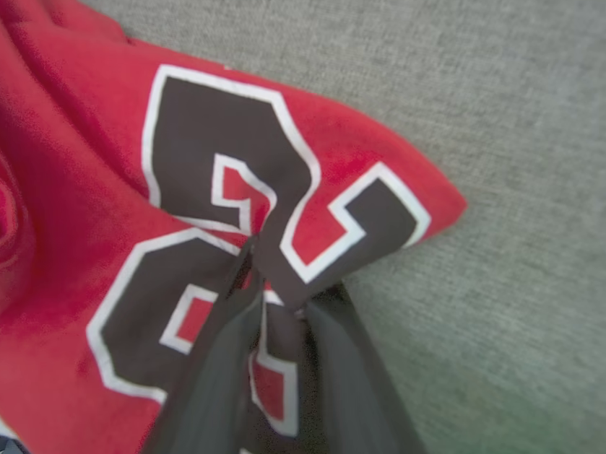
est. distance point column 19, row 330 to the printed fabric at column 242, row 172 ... 8cm.
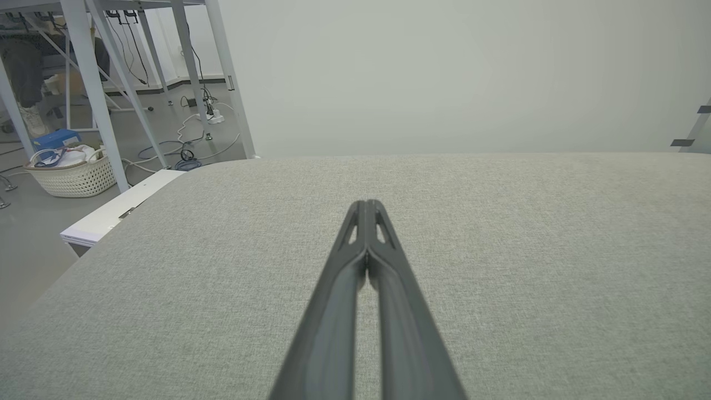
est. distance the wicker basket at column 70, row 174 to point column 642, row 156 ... 177cm.
